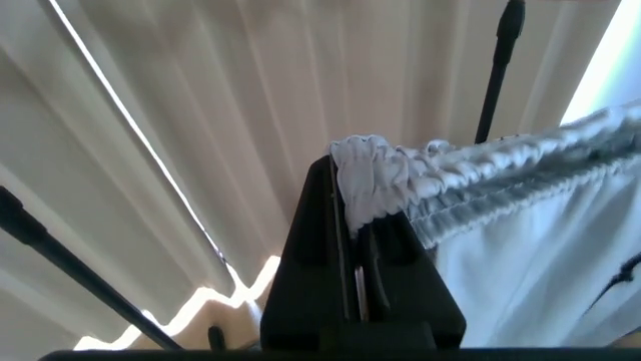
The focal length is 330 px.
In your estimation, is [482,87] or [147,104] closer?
[147,104]

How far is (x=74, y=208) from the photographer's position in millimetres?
627

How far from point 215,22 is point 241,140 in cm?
23.0

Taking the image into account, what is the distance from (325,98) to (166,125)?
316mm

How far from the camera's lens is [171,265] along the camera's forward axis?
2.735 ft

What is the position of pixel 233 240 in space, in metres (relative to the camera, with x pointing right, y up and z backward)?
(-0.217, -0.157, -0.859)

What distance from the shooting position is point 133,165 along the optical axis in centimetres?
61.4

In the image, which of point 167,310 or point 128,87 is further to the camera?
point 167,310

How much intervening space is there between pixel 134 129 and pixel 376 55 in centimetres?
49.0

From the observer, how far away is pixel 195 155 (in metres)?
0.660

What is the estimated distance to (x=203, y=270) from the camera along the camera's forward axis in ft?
2.897

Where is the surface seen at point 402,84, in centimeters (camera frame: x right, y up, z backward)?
(19.9, 22.2, -74.8)

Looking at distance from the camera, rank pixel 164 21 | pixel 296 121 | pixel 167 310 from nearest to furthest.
1. pixel 164 21
2. pixel 296 121
3. pixel 167 310

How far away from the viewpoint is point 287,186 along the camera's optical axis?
0.812m

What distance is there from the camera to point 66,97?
501 millimetres

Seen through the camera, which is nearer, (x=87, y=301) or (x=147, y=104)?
(x=147, y=104)

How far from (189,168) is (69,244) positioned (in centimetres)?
29.3

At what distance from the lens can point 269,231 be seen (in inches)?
35.24

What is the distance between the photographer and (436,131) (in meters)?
0.894

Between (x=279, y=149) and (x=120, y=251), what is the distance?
1.423ft

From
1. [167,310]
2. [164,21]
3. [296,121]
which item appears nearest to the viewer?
[164,21]

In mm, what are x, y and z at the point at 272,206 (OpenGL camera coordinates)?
(-110, -64, -830)

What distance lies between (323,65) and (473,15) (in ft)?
1.177
